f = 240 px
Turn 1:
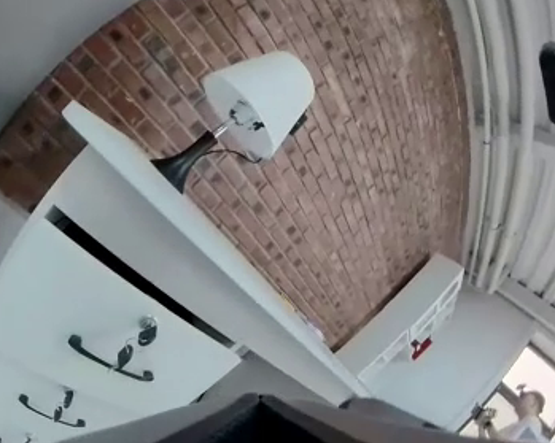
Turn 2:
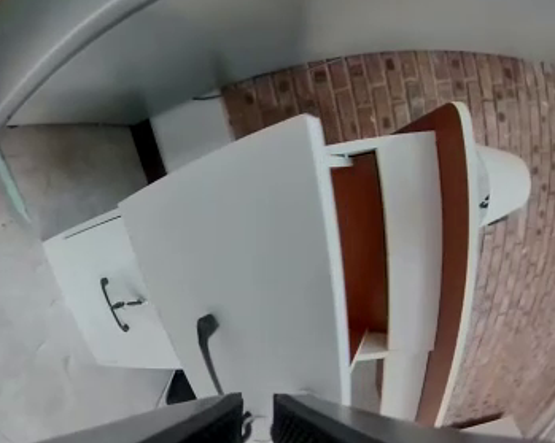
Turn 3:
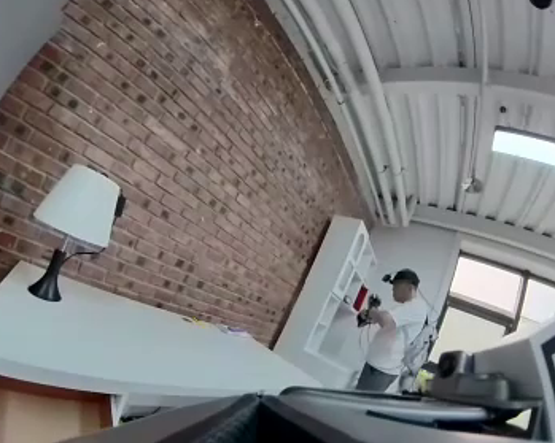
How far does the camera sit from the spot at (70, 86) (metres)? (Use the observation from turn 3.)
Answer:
Approximately 0.676 m.
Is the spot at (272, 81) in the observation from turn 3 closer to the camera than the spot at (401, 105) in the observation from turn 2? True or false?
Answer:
False.
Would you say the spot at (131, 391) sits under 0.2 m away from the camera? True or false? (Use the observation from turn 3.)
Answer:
False.
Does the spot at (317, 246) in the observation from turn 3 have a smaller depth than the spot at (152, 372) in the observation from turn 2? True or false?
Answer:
False.
